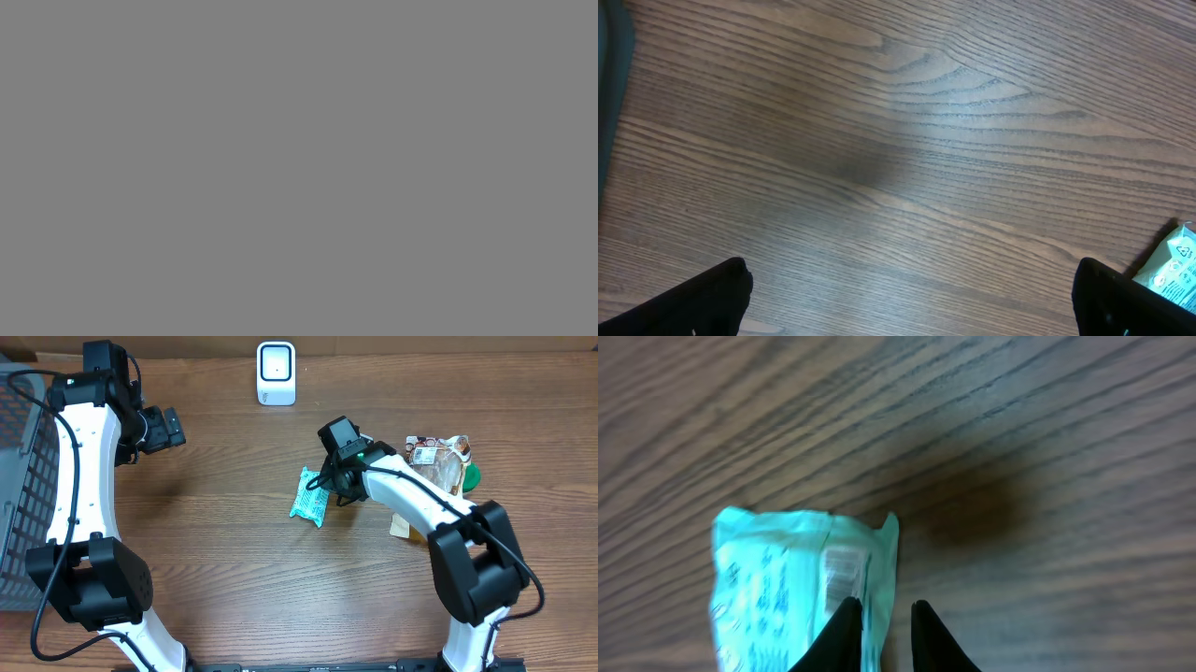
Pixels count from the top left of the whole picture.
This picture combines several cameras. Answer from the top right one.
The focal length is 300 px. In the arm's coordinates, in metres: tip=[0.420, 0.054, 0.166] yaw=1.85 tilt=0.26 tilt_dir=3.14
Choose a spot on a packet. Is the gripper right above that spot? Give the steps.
Packet: pixel (1172, 270)
Going straight down, the gripper lands at: (882, 167)
Error right in the image: about 0.282 m
Error up in the image: about -0.103 m
Image right, in the arm's axes = (cos(yaw), sin(yaw)) = (cos(1.85), sin(1.85)) = (-0.276, 0.961)
Image up, in the arm's axes = (-sin(yaw), cos(yaw)) = (-0.961, -0.276)
Move = error right * image right + error up * image up = 0.282 * (-0.276, 0.961) + (-0.103) * (-0.961, -0.276) = (0.021, 0.299) m
Goal = tip + move = (0.420, 0.054) + (0.021, 0.299) = (0.441, 0.353) m
Distance to move = sqrt(0.021^2 + 0.299^2) = 0.300 m
Lined up (within 0.02 m)? 0.300 >= 0.02, so no
